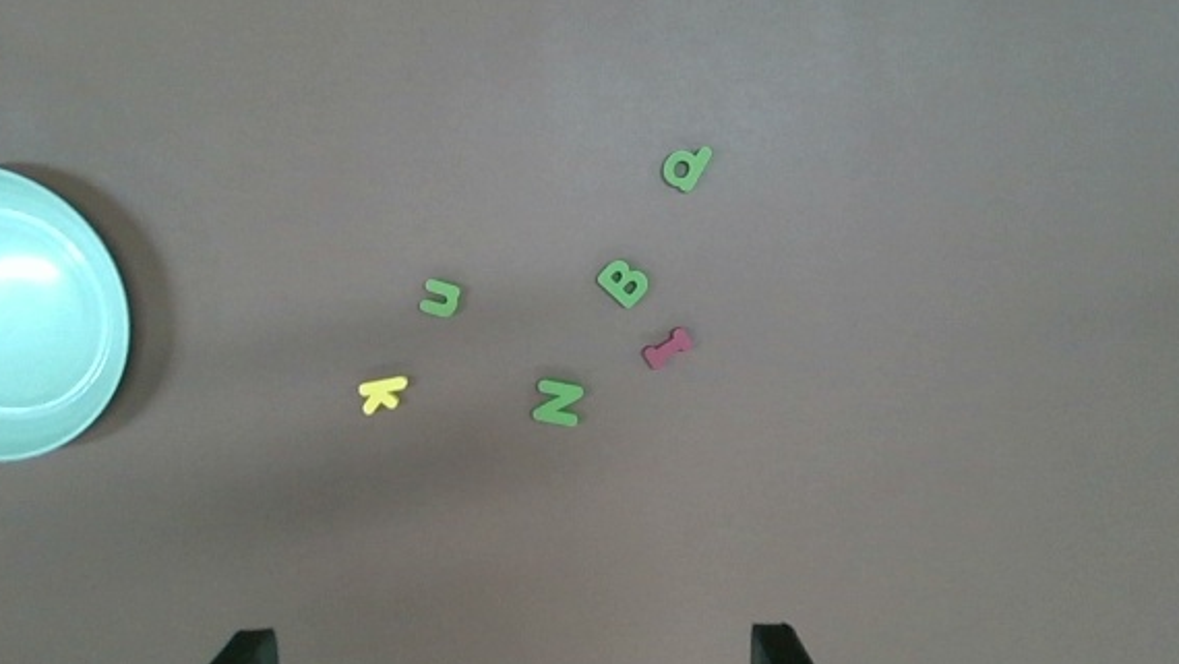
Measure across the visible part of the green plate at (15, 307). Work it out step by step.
Actual size ≈ 19.1 cm
Edges: (15, 174), (15, 458)
Apparent size = 458 - 174 = 284 px
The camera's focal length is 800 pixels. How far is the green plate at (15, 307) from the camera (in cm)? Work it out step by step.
Depth = focal length × actual size / apparent size = 800 × 19.1 / 284 = 53.8 cm
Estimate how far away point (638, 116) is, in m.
0.531
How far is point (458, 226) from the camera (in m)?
0.543
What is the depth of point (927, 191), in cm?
54.1
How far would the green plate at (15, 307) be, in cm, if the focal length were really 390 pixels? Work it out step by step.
Depth = focal length × actual size / apparent size = 390 × 19.1 / 284 = 26.2 cm
